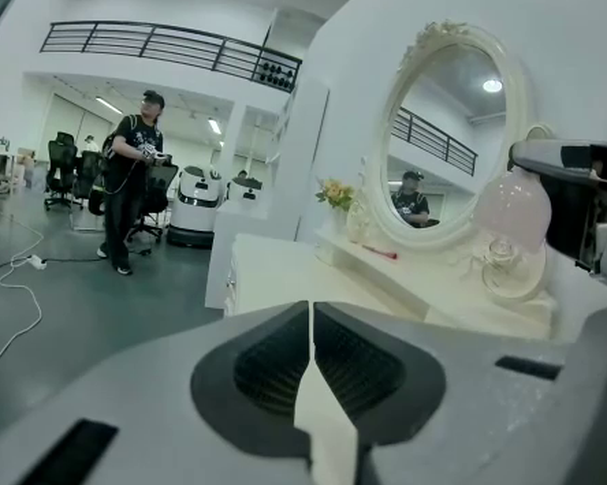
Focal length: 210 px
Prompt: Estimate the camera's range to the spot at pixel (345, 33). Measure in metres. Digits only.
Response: 1.203

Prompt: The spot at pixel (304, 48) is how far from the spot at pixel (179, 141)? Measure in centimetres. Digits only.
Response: 363.0

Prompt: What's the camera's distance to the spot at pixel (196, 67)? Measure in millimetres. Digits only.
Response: 2511

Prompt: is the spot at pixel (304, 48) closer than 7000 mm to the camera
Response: Yes.

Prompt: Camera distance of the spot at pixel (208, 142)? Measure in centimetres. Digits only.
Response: 432.6

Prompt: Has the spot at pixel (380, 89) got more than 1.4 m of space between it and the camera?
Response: No.

